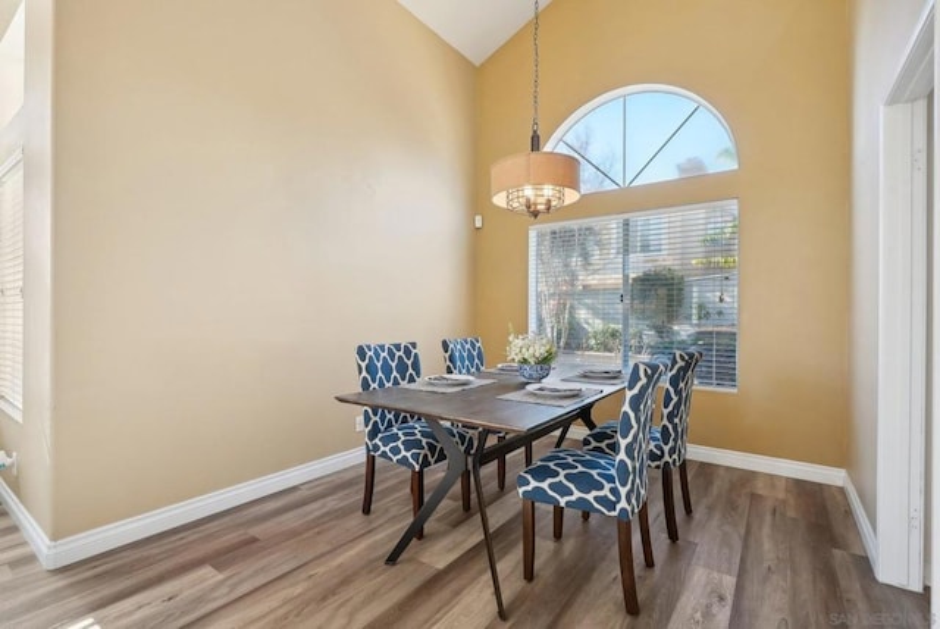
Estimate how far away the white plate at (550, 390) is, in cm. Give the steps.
Edge pixels: (526, 388), (582, 392)
Actual size ≈ 29.2 cm
Size in pixels = √((582 − 526)² + (392 − 388)²) = 56 px
Focal length ≈ 460 px
Depth = focal length × actual size / size in pixels = 460 × 29.2 / 56 = 239.9 cm
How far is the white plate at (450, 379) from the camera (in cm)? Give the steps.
Edge pixels: (426, 379), (475, 380)
Actual size ≈ 29.1 cm
Size in pixels = √((475 − 426)² + (380 − 379)²) = 49 px
Depth = focal length × actual size / size in pixels = 460 × 29.1 / 49 = 273.2 cm
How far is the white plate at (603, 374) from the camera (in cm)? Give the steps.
Edge pixels: (578, 374), (622, 374)
Actual size ≈ 28.5 cm
Size in pixels = 622 − 578 = 44 px
Depth = focal length × actual size / size in pixels = 460 × 28.5 / 44 = 298.0 cm
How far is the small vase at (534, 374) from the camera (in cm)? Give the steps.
Edge pixels: (518, 371), (550, 371)
Actual size ≈ 20.0 cm
Size in pixels = 550 − 518 = 32 px
Depth = focal length × actual size / size in pixels = 460 × 20.0 / 32 = 287.5 cm
